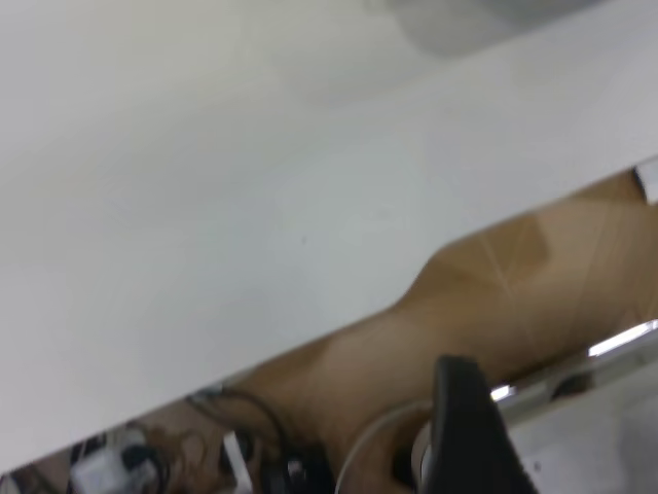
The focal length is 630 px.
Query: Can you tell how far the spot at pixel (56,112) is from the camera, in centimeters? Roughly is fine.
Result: about 46cm
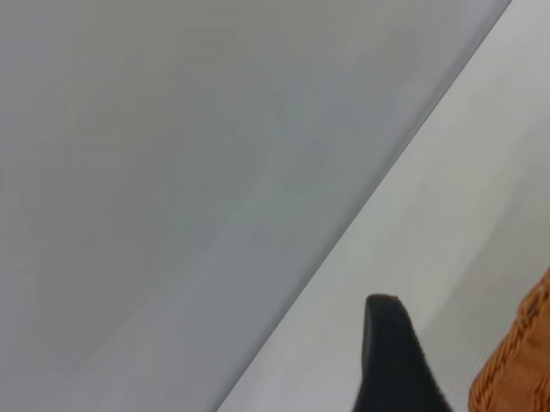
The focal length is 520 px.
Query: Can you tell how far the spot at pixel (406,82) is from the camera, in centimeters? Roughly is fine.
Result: about 54cm
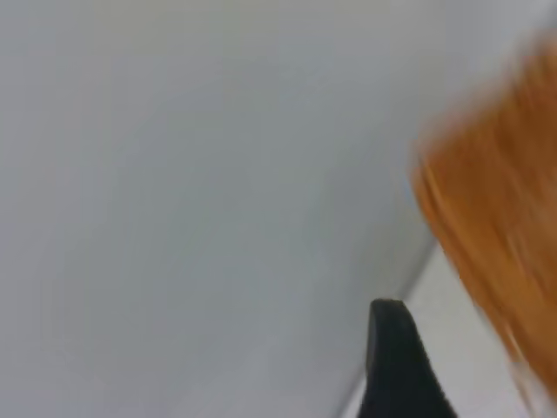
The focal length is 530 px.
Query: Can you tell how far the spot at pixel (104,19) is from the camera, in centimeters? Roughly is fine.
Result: about 25cm
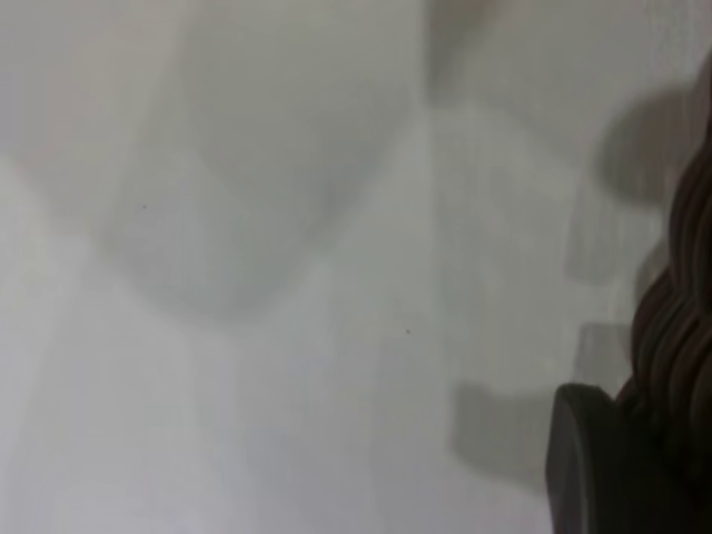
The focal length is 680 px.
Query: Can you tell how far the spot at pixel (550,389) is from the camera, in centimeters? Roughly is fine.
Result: about 19cm
